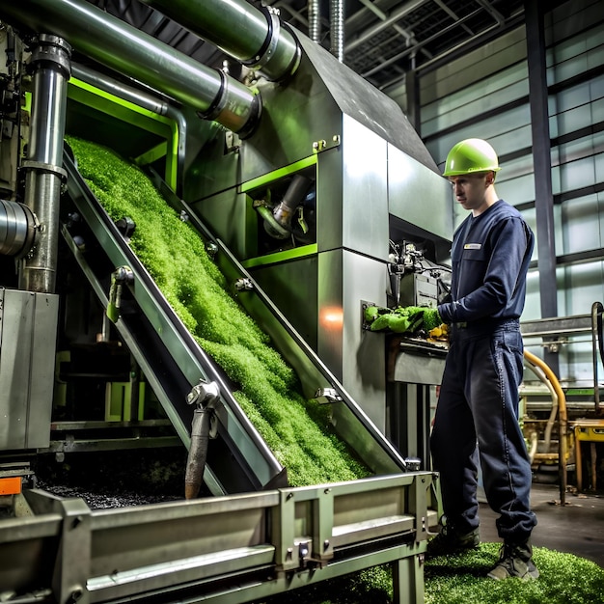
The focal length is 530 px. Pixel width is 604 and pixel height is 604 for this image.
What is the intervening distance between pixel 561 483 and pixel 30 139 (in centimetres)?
393

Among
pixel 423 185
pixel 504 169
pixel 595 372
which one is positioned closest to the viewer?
pixel 423 185

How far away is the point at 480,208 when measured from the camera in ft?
7.13

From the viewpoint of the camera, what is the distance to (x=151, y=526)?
1.03 m

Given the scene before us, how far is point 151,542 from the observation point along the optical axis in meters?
1.04

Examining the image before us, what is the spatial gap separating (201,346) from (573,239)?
5.36m

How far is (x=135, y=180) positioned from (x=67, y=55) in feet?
2.67

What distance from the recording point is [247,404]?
1849 millimetres

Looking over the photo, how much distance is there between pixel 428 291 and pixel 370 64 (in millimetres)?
5483

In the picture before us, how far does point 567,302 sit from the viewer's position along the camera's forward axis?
19.3 ft

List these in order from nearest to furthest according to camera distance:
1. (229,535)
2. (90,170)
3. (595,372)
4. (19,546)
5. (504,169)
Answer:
(19,546) → (229,535) → (90,170) → (595,372) → (504,169)

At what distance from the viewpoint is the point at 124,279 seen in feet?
6.12

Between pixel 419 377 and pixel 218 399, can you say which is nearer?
pixel 218 399

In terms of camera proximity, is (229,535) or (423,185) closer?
(229,535)

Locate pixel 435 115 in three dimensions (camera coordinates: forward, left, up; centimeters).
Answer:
(725, -184, 257)

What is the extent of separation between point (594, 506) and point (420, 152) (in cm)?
281

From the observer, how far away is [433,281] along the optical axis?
2.88 m

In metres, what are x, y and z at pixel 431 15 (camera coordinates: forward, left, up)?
(6.41, -1.58, 3.48)

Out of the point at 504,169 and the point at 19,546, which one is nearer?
the point at 19,546

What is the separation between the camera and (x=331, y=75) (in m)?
2.71

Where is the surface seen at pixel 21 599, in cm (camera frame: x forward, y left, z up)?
(88, 47, -50)

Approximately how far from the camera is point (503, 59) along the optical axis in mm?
6504

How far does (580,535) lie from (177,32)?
428 cm
